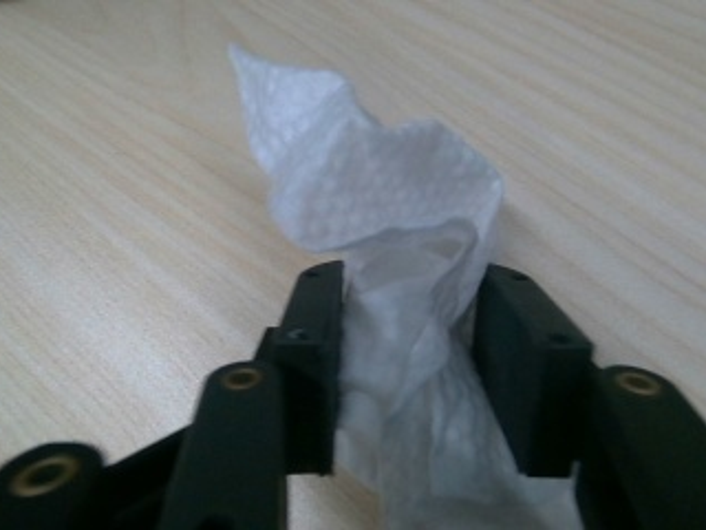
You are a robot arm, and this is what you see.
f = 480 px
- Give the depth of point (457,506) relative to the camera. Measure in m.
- 0.077 metres or so.
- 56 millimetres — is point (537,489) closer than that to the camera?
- no
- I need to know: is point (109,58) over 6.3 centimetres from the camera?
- yes
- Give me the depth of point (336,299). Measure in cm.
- Maybe 8.4 centimetres.
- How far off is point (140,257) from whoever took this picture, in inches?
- It's about 5.0 inches away.
